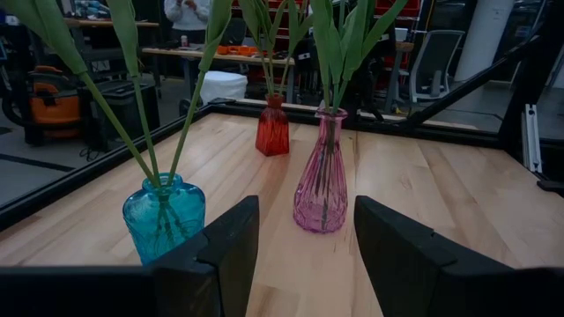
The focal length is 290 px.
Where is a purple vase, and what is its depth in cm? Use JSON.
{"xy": [320, 197], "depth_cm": 33.3}
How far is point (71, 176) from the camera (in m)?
0.40
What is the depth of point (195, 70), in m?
3.23
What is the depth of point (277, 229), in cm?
35.3
